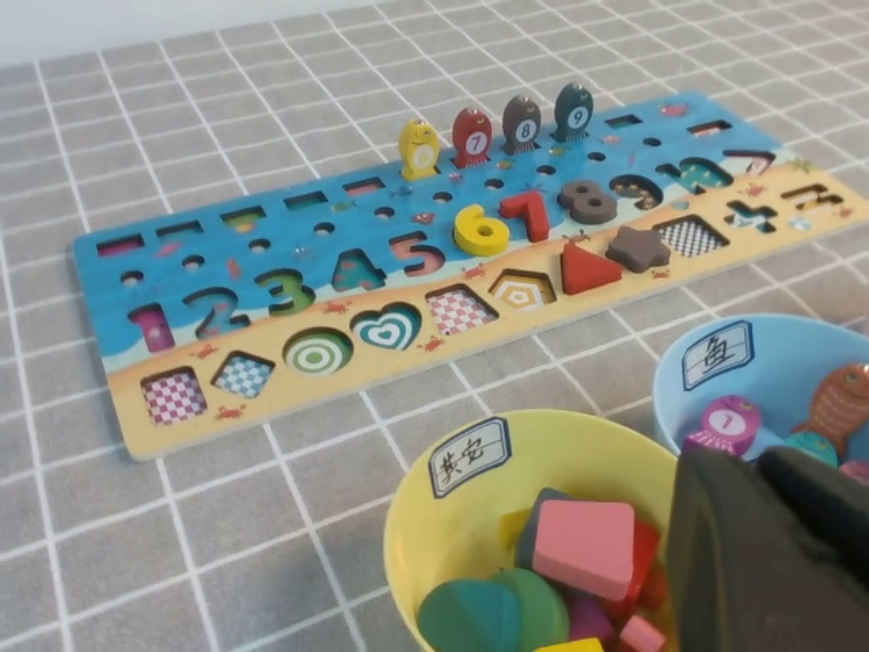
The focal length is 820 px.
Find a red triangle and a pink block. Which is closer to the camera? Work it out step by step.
Red triangle: at (587, 270), depth ≈ 46.4 cm
Pink block: at (584, 550), depth ≈ 28.4 cm
Comparison: 28.4 < 46.4
Answer: pink block
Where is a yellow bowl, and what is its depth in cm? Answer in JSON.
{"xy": [486, 469], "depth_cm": 33.3}
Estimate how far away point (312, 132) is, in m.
0.585
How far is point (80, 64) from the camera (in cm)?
67.3
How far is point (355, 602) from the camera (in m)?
0.323
